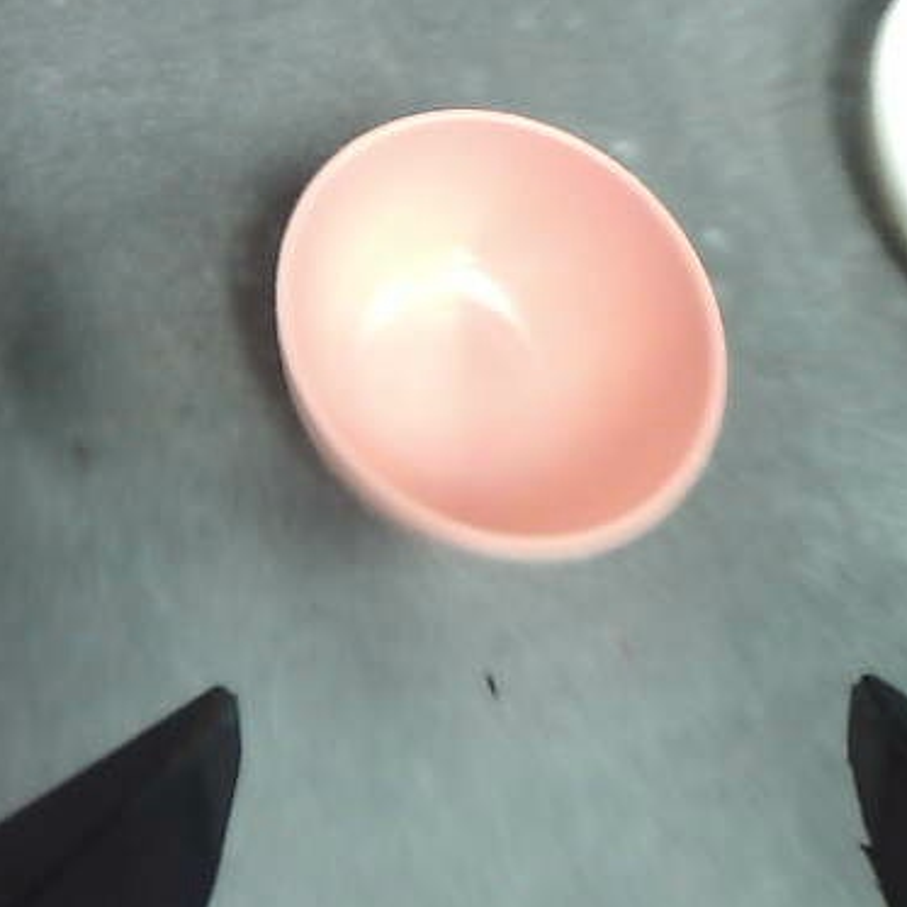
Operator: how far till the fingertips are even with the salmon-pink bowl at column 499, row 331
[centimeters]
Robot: 22.0 centimeters
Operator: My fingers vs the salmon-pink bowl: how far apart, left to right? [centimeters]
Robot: 1.6 centimeters left
